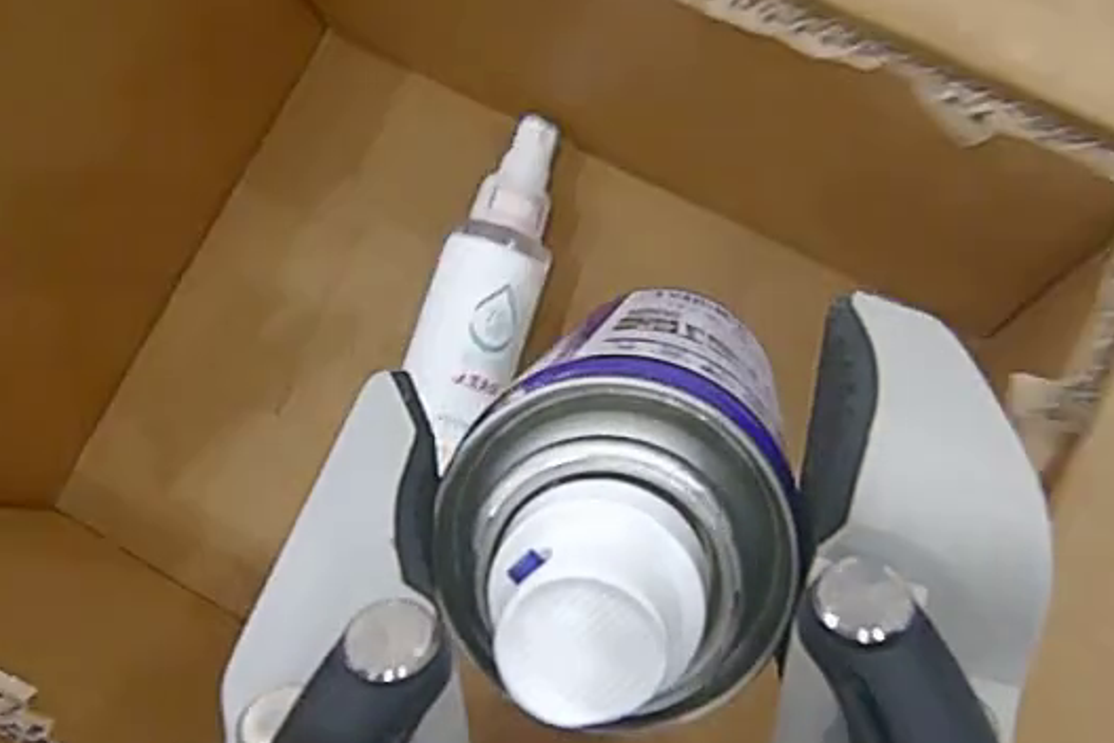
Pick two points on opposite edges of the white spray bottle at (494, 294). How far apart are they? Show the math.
Physical size ≈ 3.8 cm
Endpoints: (433, 274), (537, 309)
Size in pixels = √((537 − 433)² + (309 − 274)²) = 110 px
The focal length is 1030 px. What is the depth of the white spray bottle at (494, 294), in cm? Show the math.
Depth = focal length × physical size ÷ size in pixels = 1030 × 3.8 ÷ 110 = 35.6 cm
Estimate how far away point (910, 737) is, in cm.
7.4
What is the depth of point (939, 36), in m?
0.232
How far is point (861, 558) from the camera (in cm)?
8.7
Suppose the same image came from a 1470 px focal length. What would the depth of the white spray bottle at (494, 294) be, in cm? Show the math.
Depth = focal length × physical size ÷ size in pixels = 1470 × 3.8 ÷ 110 = 50.8 cm
